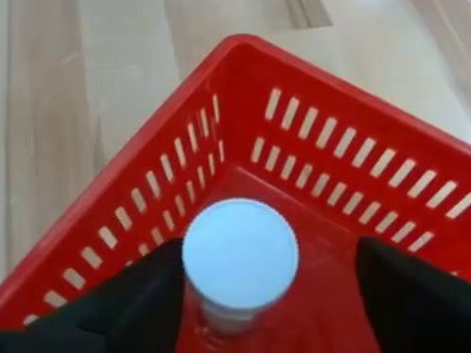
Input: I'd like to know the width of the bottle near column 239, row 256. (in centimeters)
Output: approximately 2.9cm
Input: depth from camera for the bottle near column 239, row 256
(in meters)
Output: approximately 0.102m
